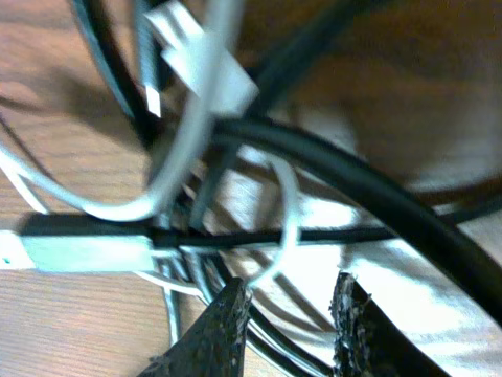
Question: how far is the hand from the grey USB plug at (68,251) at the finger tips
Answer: 6.6cm

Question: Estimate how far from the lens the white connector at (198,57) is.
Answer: 7.3cm

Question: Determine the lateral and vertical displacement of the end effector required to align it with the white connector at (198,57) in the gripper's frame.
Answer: 1.8cm left, 6.6cm up

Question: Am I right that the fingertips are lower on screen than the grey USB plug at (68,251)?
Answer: yes

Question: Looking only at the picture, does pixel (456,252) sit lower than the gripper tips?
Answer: no

